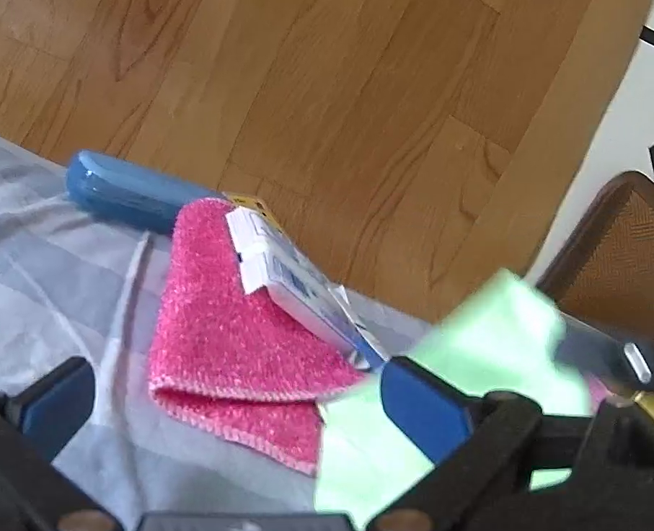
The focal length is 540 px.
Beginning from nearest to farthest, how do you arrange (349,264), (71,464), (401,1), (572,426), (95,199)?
(572,426) < (71,464) < (95,199) < (401,1) < (349,264)

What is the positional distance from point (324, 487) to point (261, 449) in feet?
0.103

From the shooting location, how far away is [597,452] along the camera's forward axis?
7.7 centimetres

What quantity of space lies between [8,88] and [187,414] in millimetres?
363

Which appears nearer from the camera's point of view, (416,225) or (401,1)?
(401,1)

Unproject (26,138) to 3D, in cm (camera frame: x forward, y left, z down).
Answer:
(39.6, 25.4, -10.8)

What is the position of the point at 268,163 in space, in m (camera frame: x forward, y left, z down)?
(0.494, 0.054, -0.095)

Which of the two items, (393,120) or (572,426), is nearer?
(572,426)

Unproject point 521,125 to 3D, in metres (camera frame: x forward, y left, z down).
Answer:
(0.521, -0.206, -0.141)

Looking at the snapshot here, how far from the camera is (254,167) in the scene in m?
0.492

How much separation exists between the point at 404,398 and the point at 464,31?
1.468ft

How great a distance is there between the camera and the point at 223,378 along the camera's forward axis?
0.227m

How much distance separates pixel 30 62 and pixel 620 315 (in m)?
0.708

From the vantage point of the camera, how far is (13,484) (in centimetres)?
6.2

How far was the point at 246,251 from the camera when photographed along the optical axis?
29.8cm

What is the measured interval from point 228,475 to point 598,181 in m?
0.537

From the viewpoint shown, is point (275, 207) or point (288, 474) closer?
point (288, 474)

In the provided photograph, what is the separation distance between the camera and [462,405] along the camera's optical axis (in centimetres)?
10.5

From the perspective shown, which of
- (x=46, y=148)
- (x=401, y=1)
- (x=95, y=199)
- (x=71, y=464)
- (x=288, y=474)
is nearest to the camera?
(x=71, y=464)

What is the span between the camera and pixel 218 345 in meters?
0.243

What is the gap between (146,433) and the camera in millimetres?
190

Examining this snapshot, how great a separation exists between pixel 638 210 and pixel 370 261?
0.330m

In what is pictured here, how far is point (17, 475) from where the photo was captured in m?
0.064
